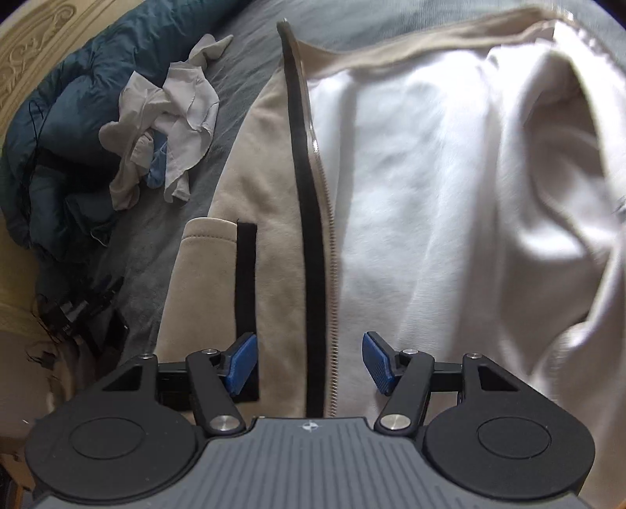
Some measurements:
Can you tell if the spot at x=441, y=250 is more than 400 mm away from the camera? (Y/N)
N
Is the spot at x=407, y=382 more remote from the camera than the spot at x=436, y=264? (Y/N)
N
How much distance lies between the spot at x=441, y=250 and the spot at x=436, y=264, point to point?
10 mm
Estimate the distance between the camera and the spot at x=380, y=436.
54 mm
